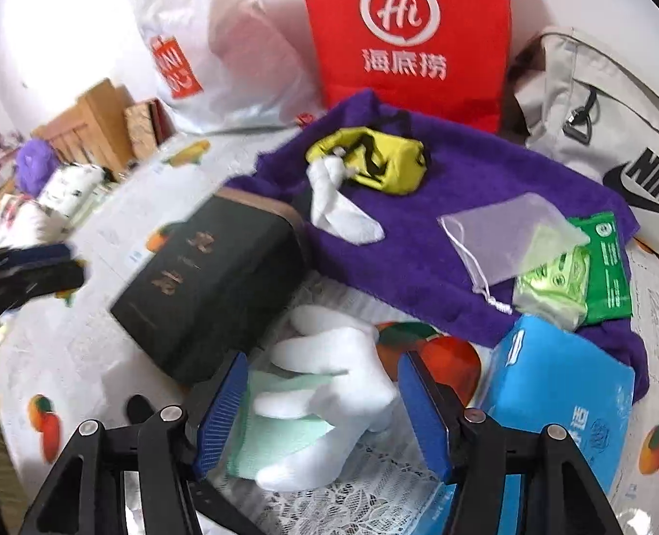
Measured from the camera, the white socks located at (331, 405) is 13 centimeters away.
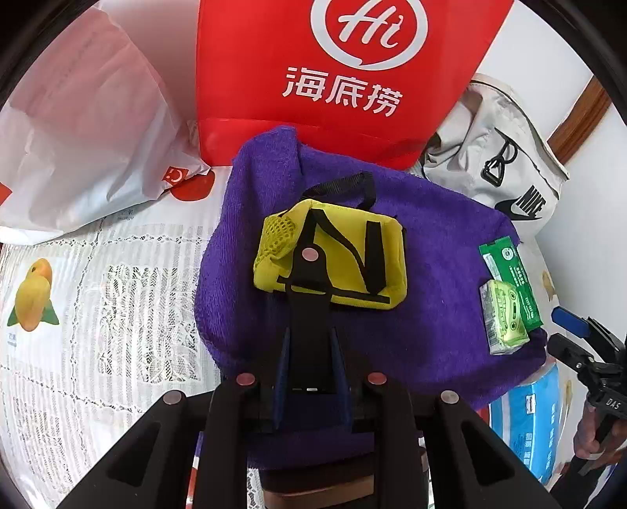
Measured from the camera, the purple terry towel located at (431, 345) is 17 centimeters away.
